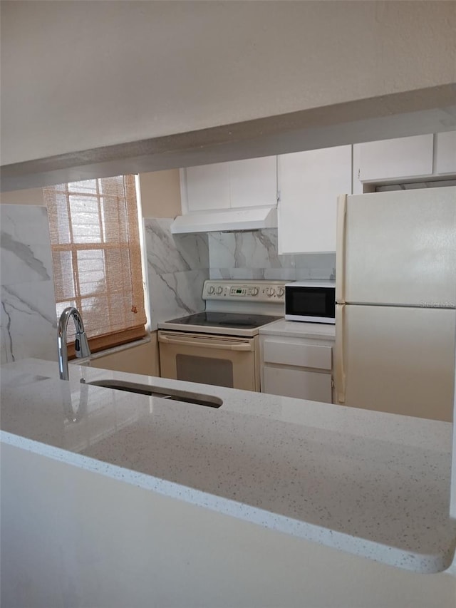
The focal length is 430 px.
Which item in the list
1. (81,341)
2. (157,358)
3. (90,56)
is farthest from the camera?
(157,358)

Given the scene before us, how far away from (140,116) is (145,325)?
2.33 m

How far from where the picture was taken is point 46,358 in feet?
6.66

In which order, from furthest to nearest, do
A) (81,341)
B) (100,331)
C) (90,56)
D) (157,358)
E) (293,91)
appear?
(157,358)
(100,331)
(81,341)
(90,56)
(293,91)

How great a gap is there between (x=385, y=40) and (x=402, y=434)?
789 millimetres

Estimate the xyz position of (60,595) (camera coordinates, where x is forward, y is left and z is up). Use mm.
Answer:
(1200, 470, -819)

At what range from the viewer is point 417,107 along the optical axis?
0.61 metres

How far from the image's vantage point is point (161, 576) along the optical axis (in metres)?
0.99

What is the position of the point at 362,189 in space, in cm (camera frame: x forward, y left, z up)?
(255, -80, 68)

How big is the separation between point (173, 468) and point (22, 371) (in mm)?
1041

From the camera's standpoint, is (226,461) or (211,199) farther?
(211,199)

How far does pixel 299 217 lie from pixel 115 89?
2082 mm

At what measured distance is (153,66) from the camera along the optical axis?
760 millimetres

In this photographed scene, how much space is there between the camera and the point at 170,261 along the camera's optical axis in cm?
320

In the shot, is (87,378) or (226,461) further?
(87,378)

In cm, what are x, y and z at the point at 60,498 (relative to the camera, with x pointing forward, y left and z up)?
(114, 45, -52)

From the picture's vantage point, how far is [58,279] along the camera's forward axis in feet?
7.76

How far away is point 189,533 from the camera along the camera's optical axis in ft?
3.06

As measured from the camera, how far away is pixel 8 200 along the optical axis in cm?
210

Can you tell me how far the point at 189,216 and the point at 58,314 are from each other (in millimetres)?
1274

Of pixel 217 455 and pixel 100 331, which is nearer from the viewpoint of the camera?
pixel 217 455

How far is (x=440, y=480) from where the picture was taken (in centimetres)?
76

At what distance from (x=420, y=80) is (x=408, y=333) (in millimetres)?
1662
